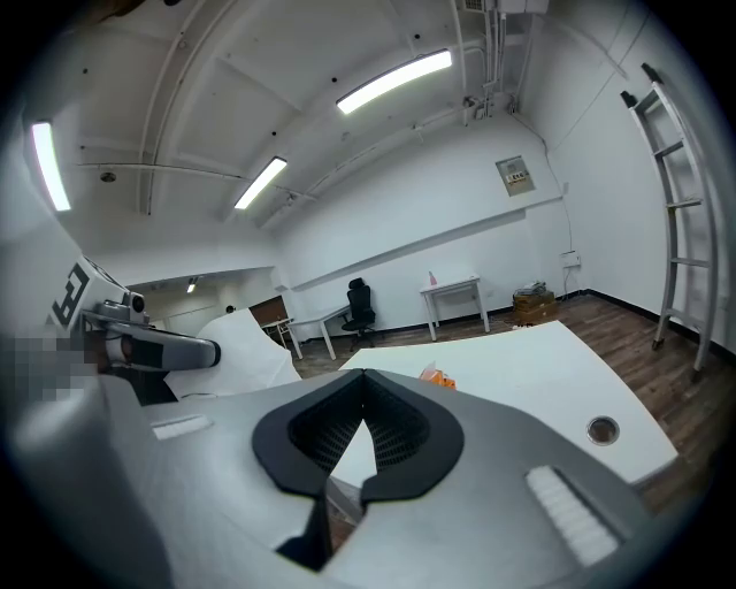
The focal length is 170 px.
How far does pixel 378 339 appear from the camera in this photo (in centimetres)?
278.8

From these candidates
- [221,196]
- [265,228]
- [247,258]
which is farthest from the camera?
[265,228]

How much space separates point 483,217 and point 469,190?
414mm

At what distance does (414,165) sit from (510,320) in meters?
2.487

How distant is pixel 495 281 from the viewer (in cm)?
207.8

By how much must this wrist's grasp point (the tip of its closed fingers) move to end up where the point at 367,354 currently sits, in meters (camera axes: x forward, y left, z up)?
(0.638, 0.000, -0.247)

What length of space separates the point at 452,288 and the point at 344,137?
2.493 m

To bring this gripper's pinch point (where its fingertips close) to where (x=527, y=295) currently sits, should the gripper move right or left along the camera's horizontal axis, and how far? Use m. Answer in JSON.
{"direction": "right", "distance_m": 1.873}

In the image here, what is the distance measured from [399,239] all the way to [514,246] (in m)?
1.624

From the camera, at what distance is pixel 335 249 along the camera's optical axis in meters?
3.039

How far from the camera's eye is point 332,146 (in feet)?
6.722

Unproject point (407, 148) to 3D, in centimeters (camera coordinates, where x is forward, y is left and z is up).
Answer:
(214.3, -57.8, 208.0)

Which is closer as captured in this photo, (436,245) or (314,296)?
(436,245)

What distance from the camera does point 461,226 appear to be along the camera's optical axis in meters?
2.086

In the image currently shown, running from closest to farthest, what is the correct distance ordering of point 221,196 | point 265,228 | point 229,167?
point 229,167 < point 221,196 < point 265,228

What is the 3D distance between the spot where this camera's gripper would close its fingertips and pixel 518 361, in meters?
0.499

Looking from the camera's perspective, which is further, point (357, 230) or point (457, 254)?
point (357, 230)

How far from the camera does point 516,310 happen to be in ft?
5.771

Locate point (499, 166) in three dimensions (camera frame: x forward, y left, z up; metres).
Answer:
(1.670, -1.725, 1.610)

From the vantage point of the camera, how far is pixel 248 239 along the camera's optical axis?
309.4cm

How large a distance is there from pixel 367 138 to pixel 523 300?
9.723 feet

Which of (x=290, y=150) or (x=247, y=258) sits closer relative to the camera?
(x=290, y=150)

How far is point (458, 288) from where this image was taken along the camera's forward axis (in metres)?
1.961

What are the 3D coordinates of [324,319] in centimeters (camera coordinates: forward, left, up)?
(253.0, 66.3, -47.0)

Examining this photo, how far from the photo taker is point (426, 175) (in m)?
2.134

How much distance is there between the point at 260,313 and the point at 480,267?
5207 millimetres

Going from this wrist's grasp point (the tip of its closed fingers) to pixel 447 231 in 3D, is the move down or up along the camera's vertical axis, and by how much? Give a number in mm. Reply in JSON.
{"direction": "up", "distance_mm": 842}
